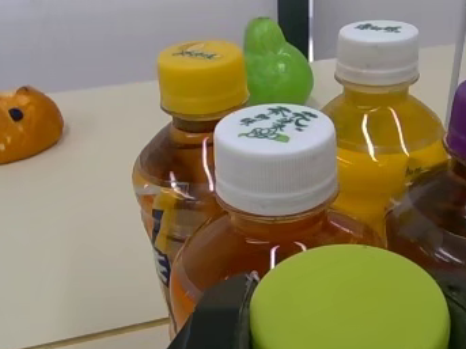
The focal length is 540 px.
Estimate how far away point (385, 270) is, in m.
0.092
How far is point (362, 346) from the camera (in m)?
0.076
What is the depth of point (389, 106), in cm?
19.7
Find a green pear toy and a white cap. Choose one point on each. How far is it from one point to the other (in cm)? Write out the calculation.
Green pear toy: at (277, 67), depth ≈ 48.1 cm
White cap: at (273, 148), depth ≈ 12.0 cm
Gap across the image ≈ 13.2 cm
Depth gap = 48.1 - 12.0 = 36.1 cm
Total distance = √(gap across the image² + depth gap²) = √(13.2² + 36.1²) = 38.4 cm
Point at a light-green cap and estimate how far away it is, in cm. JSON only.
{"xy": [349, 321], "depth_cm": 8.1}
